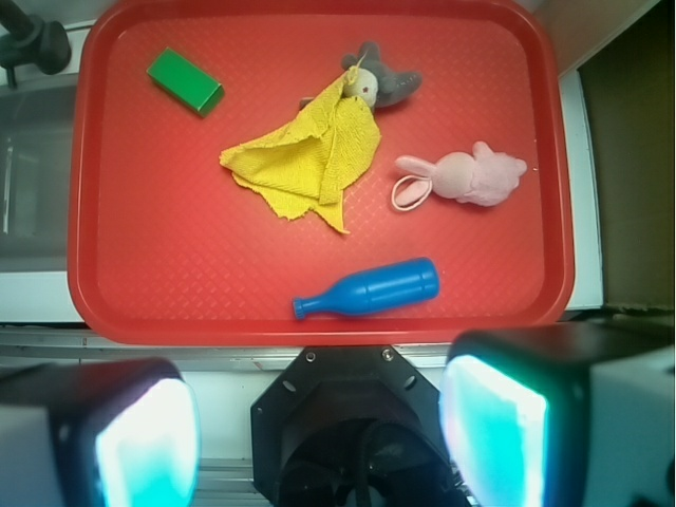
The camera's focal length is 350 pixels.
### What's the distance to the yellow cloth from the camera position? (in inches) Reply in plain English.
About 10 inches.

### What does the blue bowling pin measure lengthwise? (in inches) Reply in plain English.
It measures roughly 4 inches.

### Can you tell whether the blue bowling pin is broader than 0.7 inches? Answer yes or no.
yes

### In three-dimensional space, how far apart are the yellow cloth at pixel (306, 158) and the grey plush toy at pixel (386, 76)? (in inches) Reply in plain English.
It comes to 3 inches.

### Tell me the distance from the viewpoint to the blue bowling pin. (in inches) Reply in plain English.
10 inches.

